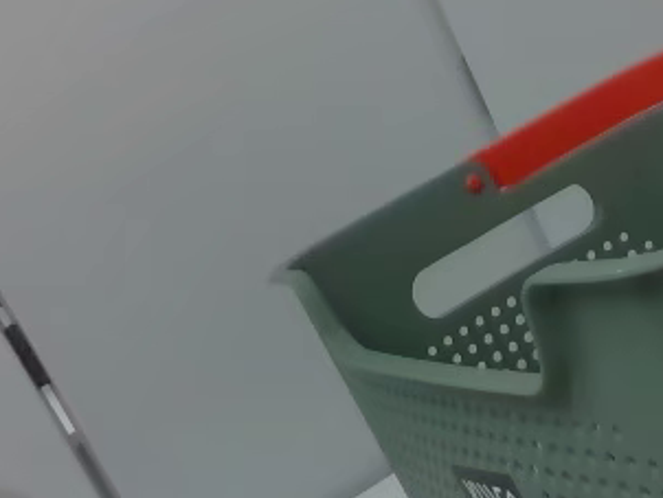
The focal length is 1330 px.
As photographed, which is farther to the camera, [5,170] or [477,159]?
[5,170]

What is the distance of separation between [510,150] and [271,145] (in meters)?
0.249

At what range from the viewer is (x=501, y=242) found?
0.949 m

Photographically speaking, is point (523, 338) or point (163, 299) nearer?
point (523, 338)

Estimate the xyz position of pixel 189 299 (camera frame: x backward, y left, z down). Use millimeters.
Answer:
(-881, 93, 33)

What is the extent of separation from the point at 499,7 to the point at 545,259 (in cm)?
24.3

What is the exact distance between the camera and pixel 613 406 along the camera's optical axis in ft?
1.199

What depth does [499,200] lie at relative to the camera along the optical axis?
2.219 ft

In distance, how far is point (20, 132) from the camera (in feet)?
2.778

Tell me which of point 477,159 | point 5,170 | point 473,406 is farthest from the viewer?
point 5,170

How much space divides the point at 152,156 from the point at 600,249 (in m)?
0.318

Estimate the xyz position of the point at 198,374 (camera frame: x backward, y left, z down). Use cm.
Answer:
(-88.4, 8.8, 8.3)

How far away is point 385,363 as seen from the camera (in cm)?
51.3

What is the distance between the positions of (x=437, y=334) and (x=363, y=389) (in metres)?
0.117

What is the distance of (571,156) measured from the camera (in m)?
0.685

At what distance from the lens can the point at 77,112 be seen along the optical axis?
0.856 m

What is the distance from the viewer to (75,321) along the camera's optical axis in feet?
2.824

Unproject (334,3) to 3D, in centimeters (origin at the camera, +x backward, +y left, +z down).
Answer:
(-90.0, -0.3, -16.4)

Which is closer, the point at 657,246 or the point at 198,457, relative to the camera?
the point at 657,246

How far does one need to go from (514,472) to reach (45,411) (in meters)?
0.477

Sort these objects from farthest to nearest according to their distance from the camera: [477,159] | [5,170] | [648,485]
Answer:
[5,170]
[477,159]
[648,485]

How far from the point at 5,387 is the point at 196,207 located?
16.7 centimetres

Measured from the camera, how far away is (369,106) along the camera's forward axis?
911 mm
